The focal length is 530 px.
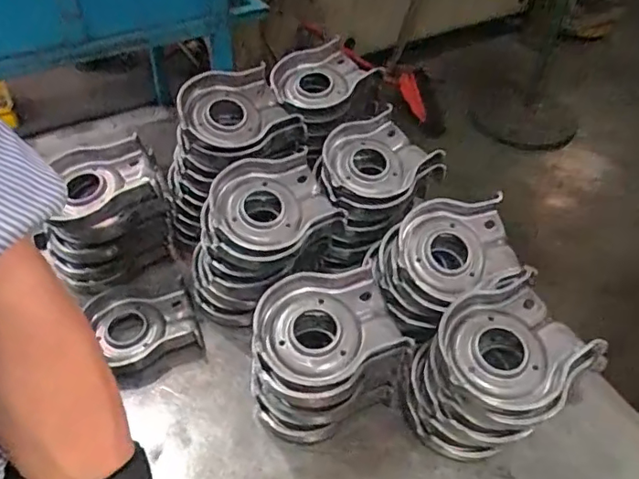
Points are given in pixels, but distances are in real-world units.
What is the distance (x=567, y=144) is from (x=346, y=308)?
210.2 centimetres

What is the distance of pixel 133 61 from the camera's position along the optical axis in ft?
6.755

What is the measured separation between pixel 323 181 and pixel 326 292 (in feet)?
0.503

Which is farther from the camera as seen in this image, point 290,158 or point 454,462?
point 290,158

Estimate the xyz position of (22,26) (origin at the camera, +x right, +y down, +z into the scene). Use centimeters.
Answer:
(-58.4, -41.9, 102.2)

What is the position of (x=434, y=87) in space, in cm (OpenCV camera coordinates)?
(49.8, -66.0, 234.2)

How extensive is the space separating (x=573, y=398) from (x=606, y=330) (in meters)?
1.160

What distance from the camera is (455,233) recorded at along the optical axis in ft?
1.807

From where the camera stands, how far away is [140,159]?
1.921 feet

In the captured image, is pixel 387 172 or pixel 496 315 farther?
pixel 387 172

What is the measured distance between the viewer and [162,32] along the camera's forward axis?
1.152m

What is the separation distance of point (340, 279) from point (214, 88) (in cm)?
26.9

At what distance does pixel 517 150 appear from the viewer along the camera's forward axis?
2.356 m

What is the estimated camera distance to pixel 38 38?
3.394 feet

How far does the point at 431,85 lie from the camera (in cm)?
235.2

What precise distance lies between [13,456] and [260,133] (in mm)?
398

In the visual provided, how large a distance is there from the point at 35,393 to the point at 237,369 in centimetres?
30.2

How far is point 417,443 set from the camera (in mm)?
507

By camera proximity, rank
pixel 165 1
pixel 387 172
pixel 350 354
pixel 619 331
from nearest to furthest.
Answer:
1. pixel 350 354
2. pixel 387 172
3. pixel 165 1
4. pixel 619 331

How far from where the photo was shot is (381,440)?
50.7 cm

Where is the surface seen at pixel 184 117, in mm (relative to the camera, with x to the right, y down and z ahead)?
(-144, -130, 561)

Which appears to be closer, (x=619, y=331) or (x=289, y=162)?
(x=289, y=162)

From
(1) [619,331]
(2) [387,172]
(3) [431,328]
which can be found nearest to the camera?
(3) [431,328]
